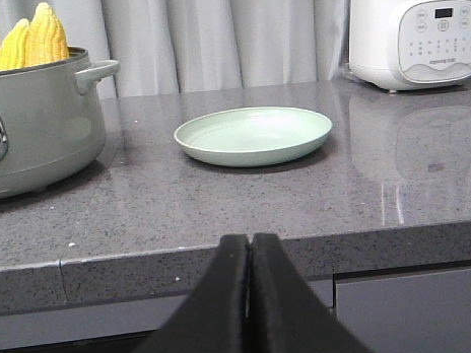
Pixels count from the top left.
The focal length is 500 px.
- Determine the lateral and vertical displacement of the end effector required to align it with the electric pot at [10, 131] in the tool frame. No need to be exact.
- left by 0.23 meters, down by 0.09 meters
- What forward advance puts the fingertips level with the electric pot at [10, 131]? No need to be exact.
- roughly 0.37 meters
